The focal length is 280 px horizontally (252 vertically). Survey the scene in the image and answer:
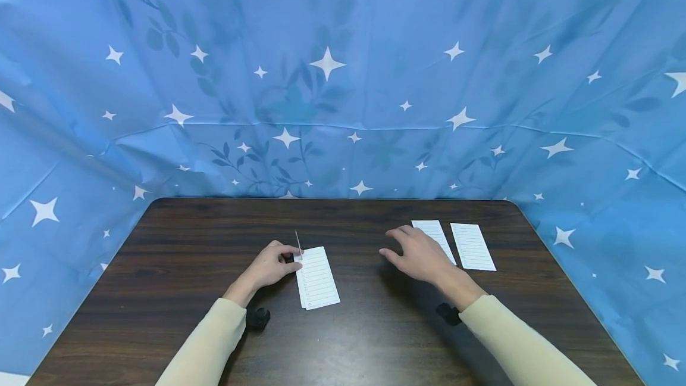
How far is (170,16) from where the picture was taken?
1.429 feet

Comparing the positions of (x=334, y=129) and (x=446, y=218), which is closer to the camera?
(x=334, y=129)

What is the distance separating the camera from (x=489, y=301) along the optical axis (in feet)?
1.400

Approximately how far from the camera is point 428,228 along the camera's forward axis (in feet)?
2.335

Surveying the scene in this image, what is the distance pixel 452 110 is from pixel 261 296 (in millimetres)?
570

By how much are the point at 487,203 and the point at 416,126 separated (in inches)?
13.99

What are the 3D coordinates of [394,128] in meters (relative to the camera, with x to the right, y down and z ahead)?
(0.111, -0.154, 0.610)

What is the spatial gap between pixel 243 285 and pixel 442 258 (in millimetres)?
352

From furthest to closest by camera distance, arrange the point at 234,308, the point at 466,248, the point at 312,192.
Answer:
the point at 312,192, the point at 466,248, the point at 234,308

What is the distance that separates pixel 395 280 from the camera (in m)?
0.598

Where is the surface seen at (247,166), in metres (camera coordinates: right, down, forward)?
(-0.250, -0.077, 0.717)

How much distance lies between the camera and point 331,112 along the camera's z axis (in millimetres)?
583

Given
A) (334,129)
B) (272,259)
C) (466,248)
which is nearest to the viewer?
(272,259)

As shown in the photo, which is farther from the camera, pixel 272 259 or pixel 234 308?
pixel 272 259

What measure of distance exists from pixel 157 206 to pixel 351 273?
1.850ft

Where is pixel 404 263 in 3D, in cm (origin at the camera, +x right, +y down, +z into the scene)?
(10.9, 13.9, 51.0)

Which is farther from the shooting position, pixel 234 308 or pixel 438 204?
pixel 438 204

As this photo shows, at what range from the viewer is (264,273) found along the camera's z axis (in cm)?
51.3

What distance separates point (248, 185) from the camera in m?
0.772

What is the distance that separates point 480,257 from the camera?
0.661 m

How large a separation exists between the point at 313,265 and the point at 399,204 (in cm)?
31.8

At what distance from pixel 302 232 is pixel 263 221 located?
0.115m

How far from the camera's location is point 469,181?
76.2cm
